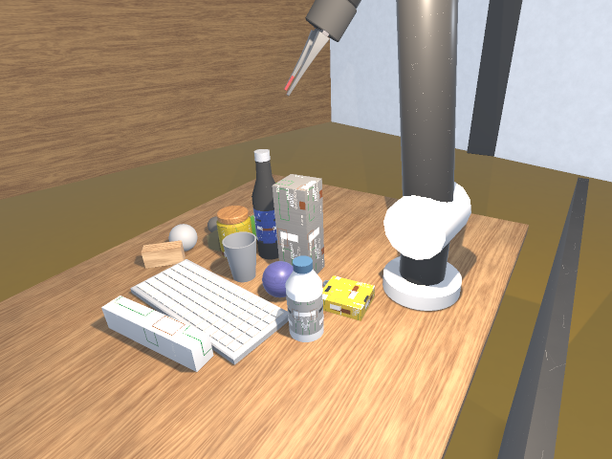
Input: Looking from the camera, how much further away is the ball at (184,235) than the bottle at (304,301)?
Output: 0.276 m
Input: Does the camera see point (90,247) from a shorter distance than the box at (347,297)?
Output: no
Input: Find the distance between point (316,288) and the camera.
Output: 0.586 m
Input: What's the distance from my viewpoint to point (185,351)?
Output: 0.567 m
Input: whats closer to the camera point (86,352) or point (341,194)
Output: point (86,352)
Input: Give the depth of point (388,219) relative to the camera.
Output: 0.647 m
